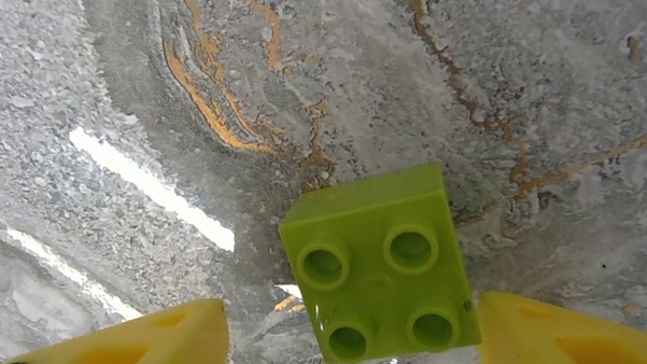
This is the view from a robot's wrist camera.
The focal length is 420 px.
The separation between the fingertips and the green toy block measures 1.0 inches.
